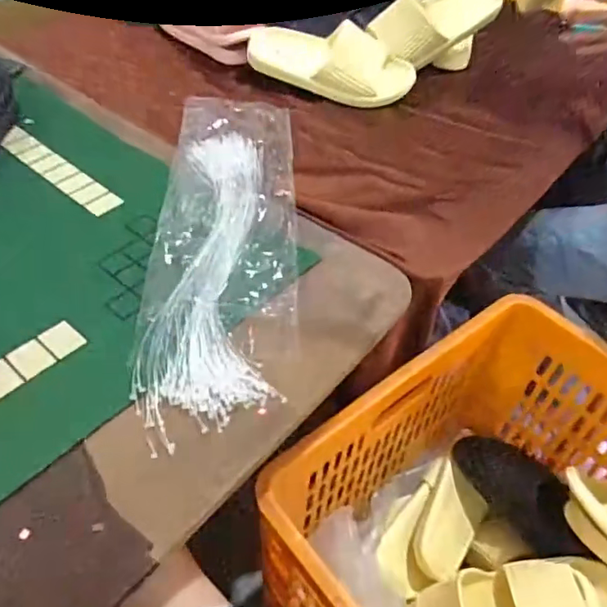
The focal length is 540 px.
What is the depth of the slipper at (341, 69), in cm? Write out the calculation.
Opposite edges: (254, 28), (410, 88)
Actual size across the line of sight ≈ 26.6 cm
Size in pixels = sqrt((410 - 254)^2 + (88 - 28)^2) = 167 px
Distance from the camera = focal length * actual size / size in pixels = 540 * 26.6 / 167 = 86.0 cm
